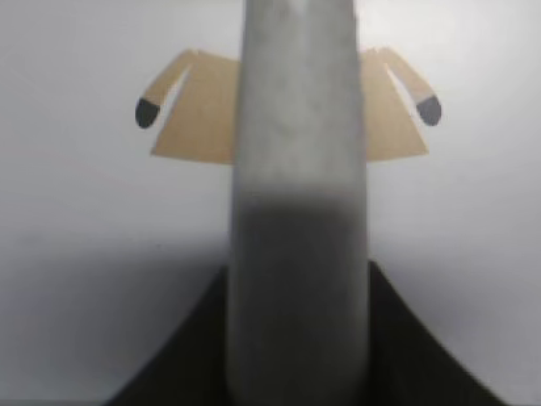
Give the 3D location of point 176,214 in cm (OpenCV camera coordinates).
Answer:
(-2.1, 0.3, 14.4)

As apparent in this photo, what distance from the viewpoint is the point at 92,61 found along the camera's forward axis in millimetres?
145

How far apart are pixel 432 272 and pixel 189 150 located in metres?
0.059

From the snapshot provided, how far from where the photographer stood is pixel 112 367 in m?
0.148

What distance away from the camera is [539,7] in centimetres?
13.1

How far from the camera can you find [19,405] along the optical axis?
15.2 centimetres

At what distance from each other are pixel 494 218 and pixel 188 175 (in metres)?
0.067

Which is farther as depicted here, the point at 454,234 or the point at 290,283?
the point at 454,234

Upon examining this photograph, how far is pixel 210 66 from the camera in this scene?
0.464ft

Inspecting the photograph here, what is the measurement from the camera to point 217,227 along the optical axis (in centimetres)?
14.3

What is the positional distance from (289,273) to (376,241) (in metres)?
0.054

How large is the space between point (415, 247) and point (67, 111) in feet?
0.271

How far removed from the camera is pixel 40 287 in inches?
5.89

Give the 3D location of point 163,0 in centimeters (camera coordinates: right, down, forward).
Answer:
(-2.3, -4.4, 14.2)

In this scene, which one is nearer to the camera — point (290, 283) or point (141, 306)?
point (290, 283)

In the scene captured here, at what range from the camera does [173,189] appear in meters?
0.144

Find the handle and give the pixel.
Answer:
[297,91]
